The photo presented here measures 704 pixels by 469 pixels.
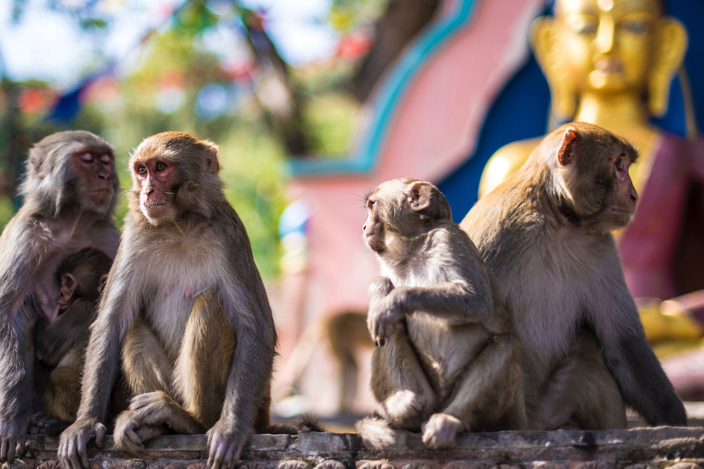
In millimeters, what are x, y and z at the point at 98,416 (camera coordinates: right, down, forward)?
(-1060, 762, 3480)

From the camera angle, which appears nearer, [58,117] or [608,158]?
[608,158]

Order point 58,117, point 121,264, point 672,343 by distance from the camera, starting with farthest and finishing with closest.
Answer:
point 58,117 > point 672,343 > point 121,264

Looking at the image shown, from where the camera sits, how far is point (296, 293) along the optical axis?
9021 mm

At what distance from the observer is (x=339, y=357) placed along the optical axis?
7425 mm

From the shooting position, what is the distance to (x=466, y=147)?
315 inches

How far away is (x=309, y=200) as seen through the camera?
8.41 metres

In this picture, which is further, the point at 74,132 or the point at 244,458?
the point at 74,132

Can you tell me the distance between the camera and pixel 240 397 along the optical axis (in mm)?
3403

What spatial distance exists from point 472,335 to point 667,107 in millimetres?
5165

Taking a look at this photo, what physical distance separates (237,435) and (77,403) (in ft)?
3.05

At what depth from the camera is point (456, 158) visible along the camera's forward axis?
316 inches

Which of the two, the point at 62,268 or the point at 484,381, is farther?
the point at 62,268

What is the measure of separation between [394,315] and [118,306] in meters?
1.31

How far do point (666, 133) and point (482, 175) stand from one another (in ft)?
5.08

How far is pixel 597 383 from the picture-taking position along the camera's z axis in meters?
3.63

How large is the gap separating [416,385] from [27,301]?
6.49 feet

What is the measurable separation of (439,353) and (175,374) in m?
1.14

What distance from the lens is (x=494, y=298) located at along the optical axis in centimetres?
331

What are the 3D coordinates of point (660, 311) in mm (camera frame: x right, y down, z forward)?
(2279, 571, 6377)

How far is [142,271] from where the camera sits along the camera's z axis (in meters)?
3.73

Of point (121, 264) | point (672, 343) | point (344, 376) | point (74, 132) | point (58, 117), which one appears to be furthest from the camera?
point (58, 117)

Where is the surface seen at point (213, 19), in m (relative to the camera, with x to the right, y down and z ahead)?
(-1.91, -2.96, 11.56)
